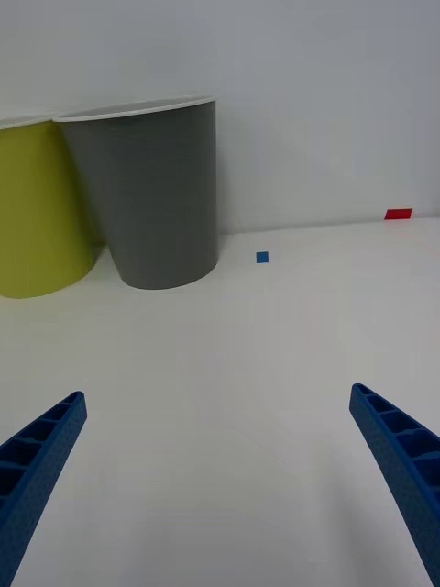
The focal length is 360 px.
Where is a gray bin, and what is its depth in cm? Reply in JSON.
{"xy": [151, 186], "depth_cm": 44.1}
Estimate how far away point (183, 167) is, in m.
0.439
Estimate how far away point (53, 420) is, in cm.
14.8
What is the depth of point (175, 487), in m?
0.272
